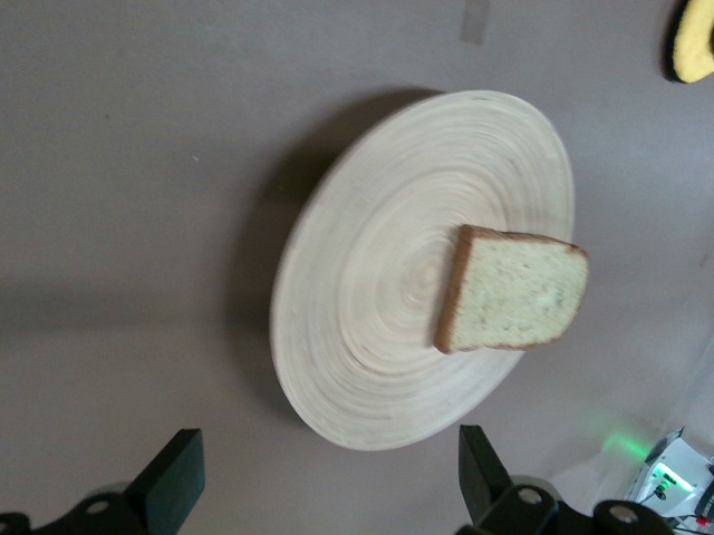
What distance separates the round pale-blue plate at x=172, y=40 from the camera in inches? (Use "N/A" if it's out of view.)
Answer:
N/A
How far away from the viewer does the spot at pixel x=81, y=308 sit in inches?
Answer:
9.5
